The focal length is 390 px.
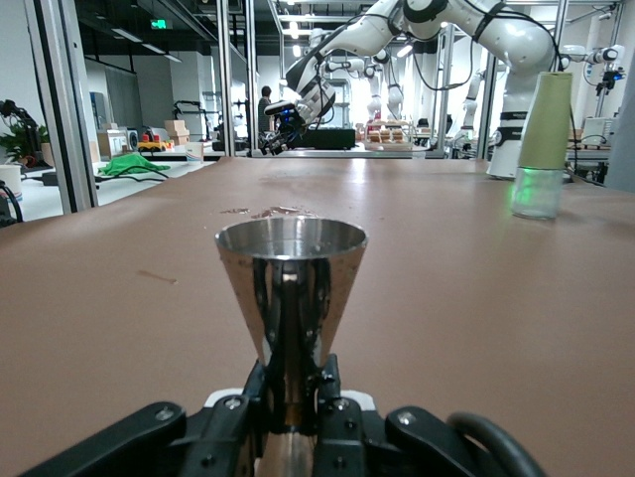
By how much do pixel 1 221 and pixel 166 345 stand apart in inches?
18.86

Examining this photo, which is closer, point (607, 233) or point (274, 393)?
point (274, 393)

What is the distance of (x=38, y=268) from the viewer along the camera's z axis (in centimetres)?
41.1

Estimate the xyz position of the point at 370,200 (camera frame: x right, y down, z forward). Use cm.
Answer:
(10.4, -8.8, 80.2)

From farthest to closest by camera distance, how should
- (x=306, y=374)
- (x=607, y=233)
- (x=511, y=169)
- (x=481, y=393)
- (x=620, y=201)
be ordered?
(x=511, y=169)
(x=620, y=201)
(x=607, y=233)
(x=481, y=393)
(x=306, y=374)

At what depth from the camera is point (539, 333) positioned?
290mm

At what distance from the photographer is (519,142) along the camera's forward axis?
106.4 centimetres

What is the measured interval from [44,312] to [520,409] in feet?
1.174

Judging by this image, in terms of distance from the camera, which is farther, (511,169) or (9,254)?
(511,169)

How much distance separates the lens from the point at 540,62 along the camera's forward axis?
3.206ft

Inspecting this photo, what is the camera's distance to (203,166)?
154.7cm

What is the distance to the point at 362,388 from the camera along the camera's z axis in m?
0.229

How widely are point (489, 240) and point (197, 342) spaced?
411mm

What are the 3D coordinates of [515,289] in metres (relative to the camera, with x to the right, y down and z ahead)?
(0.188, 0.045, 0.369)

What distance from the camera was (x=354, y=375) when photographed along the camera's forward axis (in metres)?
0.242

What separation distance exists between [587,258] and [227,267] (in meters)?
0.485

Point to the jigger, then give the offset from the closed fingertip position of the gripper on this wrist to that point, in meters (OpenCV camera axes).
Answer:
[291, 298], offset (0.003, -0.047, -0.061)

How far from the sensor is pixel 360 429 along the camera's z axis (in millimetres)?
106
